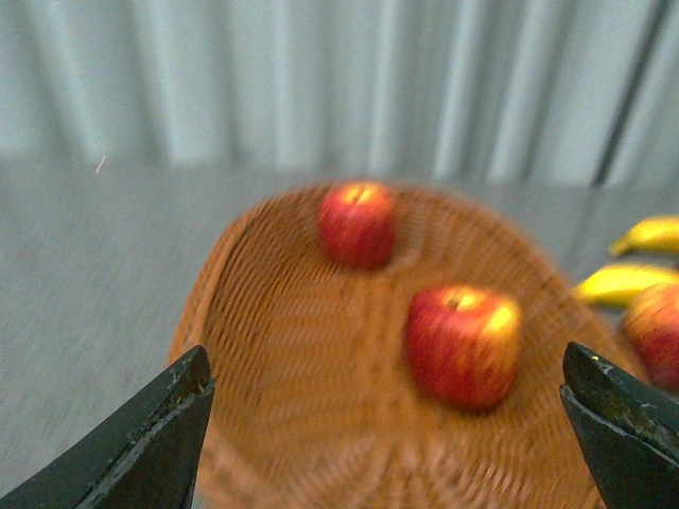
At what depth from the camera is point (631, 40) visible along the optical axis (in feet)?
1.772

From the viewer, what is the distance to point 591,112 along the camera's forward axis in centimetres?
59.6

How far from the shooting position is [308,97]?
23.94 inches

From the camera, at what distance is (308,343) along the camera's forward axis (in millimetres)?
298

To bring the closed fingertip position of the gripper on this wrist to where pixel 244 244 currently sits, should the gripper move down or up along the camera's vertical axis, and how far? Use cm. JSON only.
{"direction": "up", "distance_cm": 3.1}

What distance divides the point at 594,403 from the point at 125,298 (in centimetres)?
36.0

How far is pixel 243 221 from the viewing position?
0.344m

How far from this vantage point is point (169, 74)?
587 millimetres

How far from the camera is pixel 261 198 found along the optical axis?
550 mm

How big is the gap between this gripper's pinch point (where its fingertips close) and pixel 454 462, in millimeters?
159

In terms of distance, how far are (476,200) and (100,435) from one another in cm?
56.6

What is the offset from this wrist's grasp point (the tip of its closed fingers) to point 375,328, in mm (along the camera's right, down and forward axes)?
(16, 32, 214)

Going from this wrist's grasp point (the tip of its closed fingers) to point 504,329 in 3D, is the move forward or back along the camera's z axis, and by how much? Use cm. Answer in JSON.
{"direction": "forward", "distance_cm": 12.8}

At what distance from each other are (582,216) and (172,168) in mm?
582

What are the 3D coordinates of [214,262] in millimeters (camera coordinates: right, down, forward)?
(-85, 1, 288)

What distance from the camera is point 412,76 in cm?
60.3

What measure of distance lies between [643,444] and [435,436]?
0.172 m

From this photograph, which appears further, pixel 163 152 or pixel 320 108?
pixel 163 152

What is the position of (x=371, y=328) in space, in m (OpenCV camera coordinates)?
(0.024, 0.050, 0.316)

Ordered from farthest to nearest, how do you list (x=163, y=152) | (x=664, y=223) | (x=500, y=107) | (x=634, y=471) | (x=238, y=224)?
1. (x=163, y=152)
2. (x=500, y=107)
3. (x=664, y=223)
4. (x=238, y=224)
5. (x=634, y=471)

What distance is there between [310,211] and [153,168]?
36.5cm

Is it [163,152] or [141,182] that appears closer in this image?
[141,182]

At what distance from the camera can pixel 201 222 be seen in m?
0.486

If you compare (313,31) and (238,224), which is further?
(313,31)

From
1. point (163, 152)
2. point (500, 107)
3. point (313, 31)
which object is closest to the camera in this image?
point (313, 31)

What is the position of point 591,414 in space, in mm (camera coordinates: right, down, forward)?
(53, 33, 89)

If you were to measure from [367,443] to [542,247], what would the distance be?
329mm
